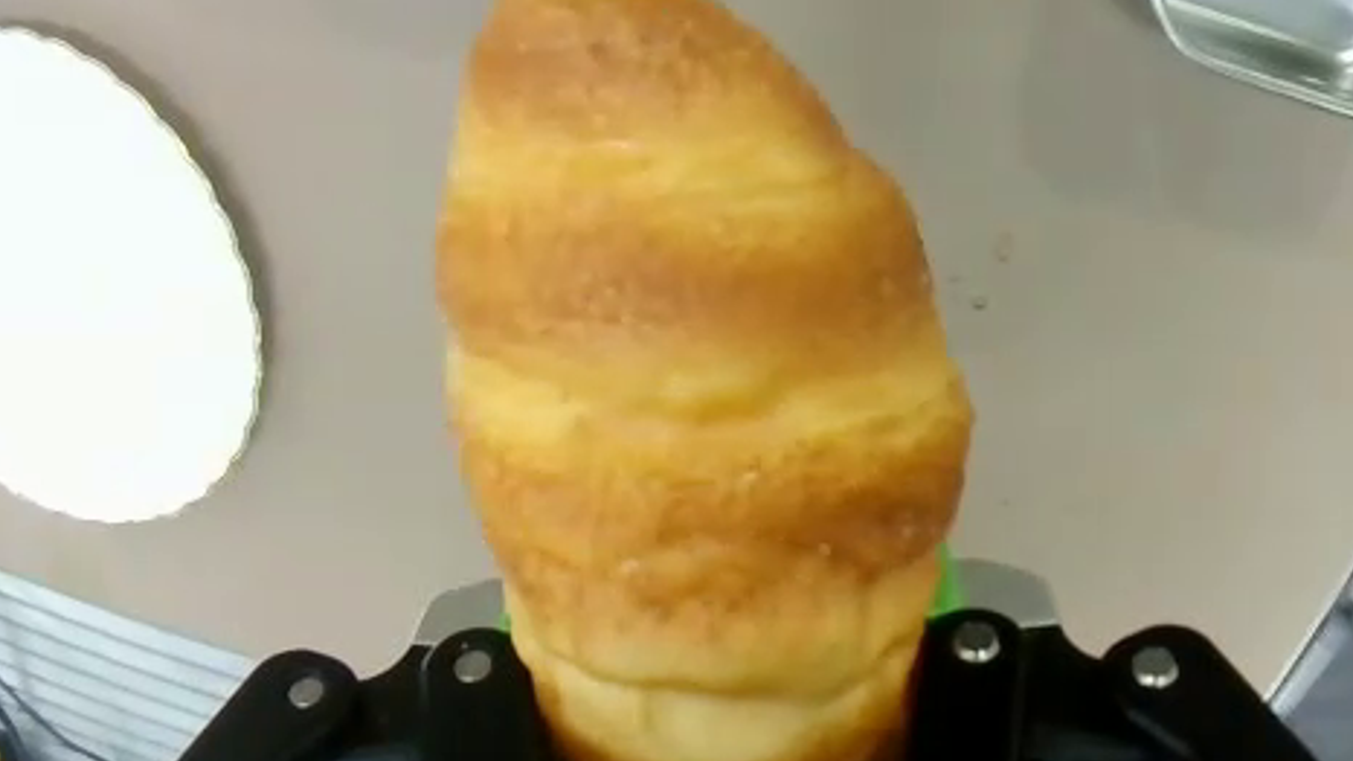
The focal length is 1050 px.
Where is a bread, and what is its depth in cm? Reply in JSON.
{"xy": [709, 410], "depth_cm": 9.0}
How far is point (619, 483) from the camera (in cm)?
9.0
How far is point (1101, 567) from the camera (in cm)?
40.8
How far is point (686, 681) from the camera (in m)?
0.09
